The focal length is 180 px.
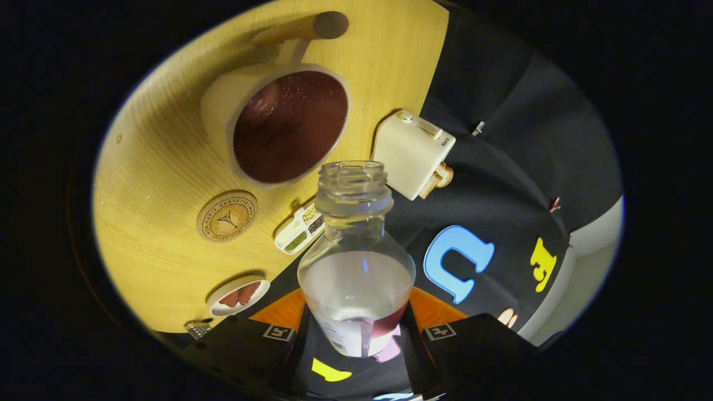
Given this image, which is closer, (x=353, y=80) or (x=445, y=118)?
(x=353, y=80)

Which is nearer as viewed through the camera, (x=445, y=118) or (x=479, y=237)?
(x=479, y=237)

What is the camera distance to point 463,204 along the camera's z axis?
689 millimetres

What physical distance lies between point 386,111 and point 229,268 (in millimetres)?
486

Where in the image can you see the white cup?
(278, 125)

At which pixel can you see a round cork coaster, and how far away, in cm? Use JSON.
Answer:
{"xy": [227, 217], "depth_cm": 18.6}

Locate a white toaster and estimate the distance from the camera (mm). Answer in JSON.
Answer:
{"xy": [411, 153], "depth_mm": 341}

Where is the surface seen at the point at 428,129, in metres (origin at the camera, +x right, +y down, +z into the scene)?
(0.139, -0.186, 0.327)

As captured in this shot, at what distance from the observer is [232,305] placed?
298 millimetres

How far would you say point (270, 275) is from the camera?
1.455ft

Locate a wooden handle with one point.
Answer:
(303, 28)

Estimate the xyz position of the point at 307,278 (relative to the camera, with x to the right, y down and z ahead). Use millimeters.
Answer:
(-28, 42, 86)

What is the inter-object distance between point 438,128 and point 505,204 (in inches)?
27.31

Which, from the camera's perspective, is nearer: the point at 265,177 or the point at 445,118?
the point at 265,177

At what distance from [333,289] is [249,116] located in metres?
0.163

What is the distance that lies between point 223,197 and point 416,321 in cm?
22.1

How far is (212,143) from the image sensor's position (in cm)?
11.3

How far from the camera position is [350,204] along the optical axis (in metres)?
0.075

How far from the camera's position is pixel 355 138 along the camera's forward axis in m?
0.339

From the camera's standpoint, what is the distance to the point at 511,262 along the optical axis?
60.5 centimetres

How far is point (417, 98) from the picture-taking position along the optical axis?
42.1 cm

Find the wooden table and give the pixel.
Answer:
[161,167]
